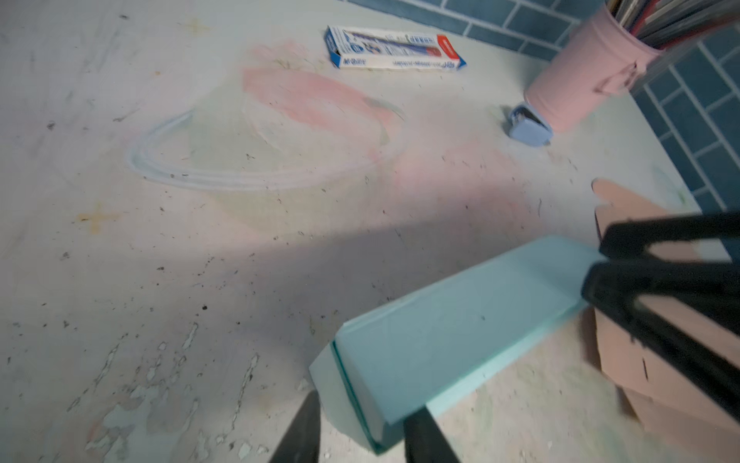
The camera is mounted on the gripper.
**The box seen at 460,321 — how much sideways and how much up or down to line up? Roughly is fine. Use a full sentence.**
The alignment correction needed for the box seen at 460,321 in the gripper's frame is 4 cm right and 2 cm up.

**How much reach is still needed along the approach axis to get level with the box seen at 460,321? Roughly is fine. Use a full sentence.**
In the pointing direction, the distance still to close between the jaws and the box seen at 460,321 is 2 cm.

